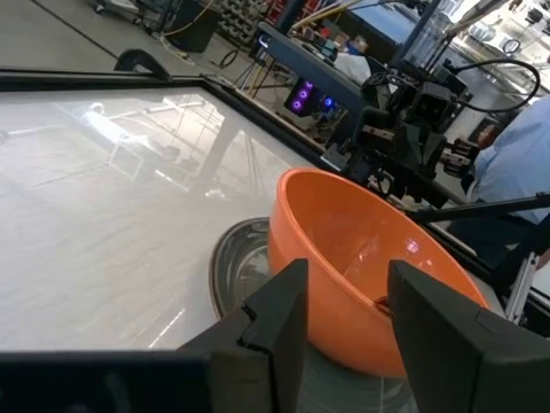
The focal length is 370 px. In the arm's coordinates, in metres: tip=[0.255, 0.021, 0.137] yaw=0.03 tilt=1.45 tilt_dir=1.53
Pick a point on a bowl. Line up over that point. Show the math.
Bowl: at (379, 240)
Going straight down, the gripper lands: below the image
Error right in the image: about 0.118 m
Error up in the image: about 0.236 m
Image right, in the arm's axes = (cos(yaw), sin(yaw)) = (cos(0.03), sin(0.03)) = (1.000, 0.030)
Image up, in the arm's axes = (-sin(yaw), cos(yaw)) = (-0.030, 1.000)
Move = error right * image right + error up * image up = 0.118 * (1.000, 0.030) + 0.236 * (-0.030, 1.000) = (0.111, 0.240) m
New position = tip + move = (0.255, 0.021) + (0.111, 0.240) = (0.366, 0.261) m
Length of the move = sqrt(0.111^2 + 0.240^2) = 0.264 m
Lined up before moving (within 0.02 m)? 0.264 >= 0.02, so no
